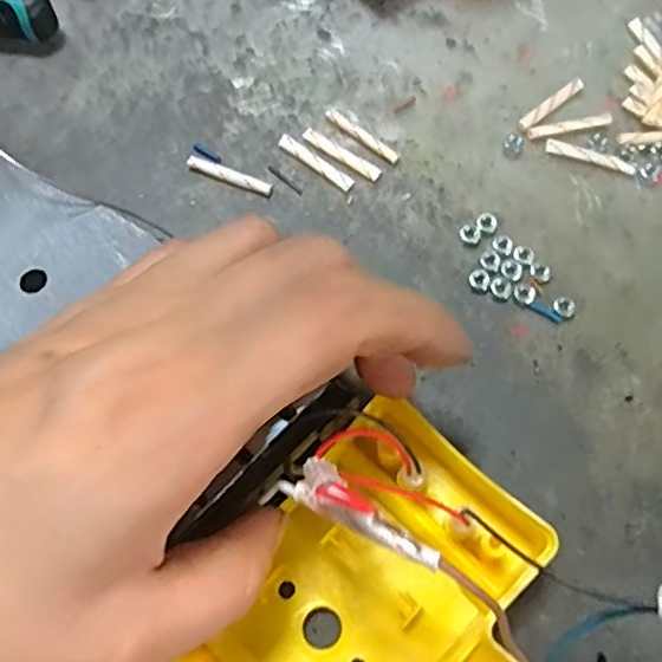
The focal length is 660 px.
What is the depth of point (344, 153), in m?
0.226
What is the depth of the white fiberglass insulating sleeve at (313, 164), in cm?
22.6
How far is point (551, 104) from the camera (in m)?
0.234
